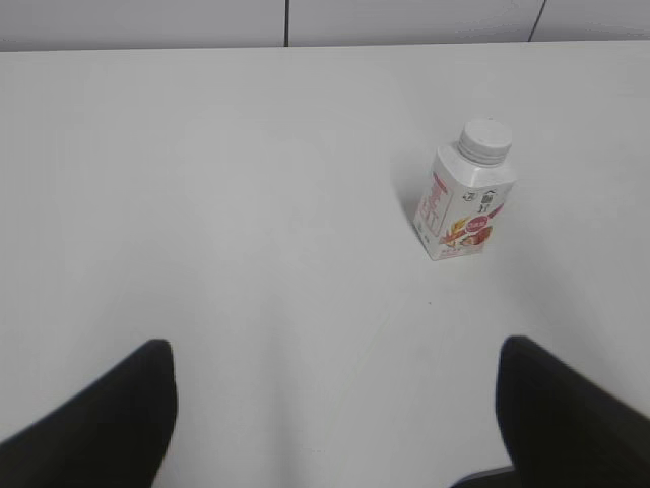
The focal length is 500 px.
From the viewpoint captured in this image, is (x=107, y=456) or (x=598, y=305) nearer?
(x=107, y=456)

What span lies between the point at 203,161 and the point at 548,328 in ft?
1.101

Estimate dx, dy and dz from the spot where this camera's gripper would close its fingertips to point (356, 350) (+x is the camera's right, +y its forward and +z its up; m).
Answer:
(0.018, 0.234, -0.053)

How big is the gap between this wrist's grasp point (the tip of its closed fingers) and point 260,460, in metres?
0.216

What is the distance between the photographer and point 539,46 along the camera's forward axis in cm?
68.8

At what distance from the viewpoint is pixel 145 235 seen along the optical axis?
0.414m

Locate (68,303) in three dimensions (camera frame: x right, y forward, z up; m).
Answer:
(-0.189, 0.366, -0.054)

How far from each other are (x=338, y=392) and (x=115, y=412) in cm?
25.8

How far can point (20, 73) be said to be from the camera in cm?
56.2

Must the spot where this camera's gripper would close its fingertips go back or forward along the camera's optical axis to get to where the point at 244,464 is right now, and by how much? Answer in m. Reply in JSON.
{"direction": "forward", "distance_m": 0.181}

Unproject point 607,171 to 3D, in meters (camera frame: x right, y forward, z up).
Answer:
(0.284, 0.511, 0.059)

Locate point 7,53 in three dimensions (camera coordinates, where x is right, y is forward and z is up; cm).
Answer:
(-37.6, 58.8, 20.7)

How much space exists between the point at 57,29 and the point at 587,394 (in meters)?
0.695

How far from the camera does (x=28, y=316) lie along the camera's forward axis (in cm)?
35.8

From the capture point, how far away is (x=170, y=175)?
0.464 metres

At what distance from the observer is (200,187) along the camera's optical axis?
456mm

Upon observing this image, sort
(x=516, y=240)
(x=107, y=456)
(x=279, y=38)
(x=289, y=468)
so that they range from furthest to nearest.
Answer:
(x=279, y=38) > (x=516, y=240) > (x=289, y=468) > (x=107, y=456)

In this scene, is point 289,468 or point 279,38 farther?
point 279,38

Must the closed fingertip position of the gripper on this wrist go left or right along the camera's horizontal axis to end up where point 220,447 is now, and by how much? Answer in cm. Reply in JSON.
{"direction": "left", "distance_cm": 6.8}

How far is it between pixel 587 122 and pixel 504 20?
0.680 ft

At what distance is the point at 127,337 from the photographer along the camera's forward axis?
1.155ft

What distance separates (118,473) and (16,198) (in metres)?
0.417

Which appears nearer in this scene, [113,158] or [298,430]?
[298,430]

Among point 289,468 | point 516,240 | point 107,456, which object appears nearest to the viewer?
point 107,456

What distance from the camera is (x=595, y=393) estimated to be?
3.55 inches

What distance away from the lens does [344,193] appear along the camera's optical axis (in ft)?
1.526

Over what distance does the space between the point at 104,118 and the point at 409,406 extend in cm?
41.3
